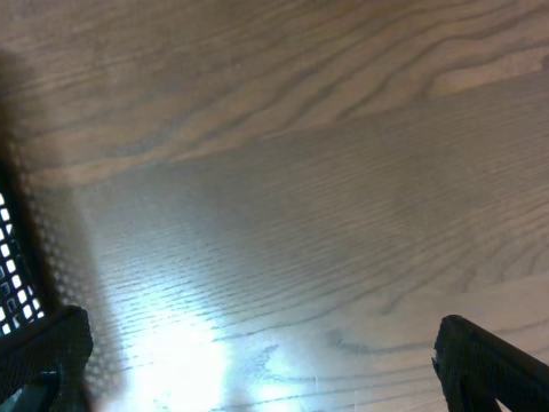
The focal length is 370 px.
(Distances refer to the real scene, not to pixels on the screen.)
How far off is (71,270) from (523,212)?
1.313 ft

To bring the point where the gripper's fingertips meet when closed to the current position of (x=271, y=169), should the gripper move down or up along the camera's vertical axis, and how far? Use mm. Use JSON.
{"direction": "up", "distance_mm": 65}

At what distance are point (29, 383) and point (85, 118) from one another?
0.26 m

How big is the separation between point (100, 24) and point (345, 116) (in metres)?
0.21

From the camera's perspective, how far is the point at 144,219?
0.31 m

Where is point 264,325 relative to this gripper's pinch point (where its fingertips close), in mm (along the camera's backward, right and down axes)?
(-238, -5, 73)

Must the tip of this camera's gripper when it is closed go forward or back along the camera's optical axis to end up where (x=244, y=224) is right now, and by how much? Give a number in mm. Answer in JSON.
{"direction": "forward", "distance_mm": 221}

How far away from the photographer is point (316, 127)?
1.013 feet

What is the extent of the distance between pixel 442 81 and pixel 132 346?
350 millimetres

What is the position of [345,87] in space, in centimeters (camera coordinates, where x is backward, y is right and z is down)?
(-30.6, 5.8, -9.7)

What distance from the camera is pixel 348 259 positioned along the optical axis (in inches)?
13.02

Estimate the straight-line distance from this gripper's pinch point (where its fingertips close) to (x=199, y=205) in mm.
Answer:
225

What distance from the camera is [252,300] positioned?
1.075ft

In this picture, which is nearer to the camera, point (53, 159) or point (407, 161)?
point (53, 159)

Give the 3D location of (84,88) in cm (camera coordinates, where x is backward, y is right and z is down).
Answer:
(-28.5, -15.0, -9.2)

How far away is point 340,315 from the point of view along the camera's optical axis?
0.34 m

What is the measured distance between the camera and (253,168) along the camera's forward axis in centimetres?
30.9

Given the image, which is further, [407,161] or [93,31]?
[407,161]

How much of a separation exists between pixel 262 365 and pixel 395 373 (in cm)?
12.6

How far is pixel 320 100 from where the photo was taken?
0.30 meters

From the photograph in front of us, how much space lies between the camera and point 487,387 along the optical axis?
77mm

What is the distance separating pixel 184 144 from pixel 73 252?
131mm

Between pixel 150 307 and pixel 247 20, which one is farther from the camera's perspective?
pixel 150 307

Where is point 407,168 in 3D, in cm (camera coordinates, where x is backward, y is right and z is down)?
(-32.3, 11.4, -3.2)

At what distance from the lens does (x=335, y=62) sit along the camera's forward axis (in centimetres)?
30.2
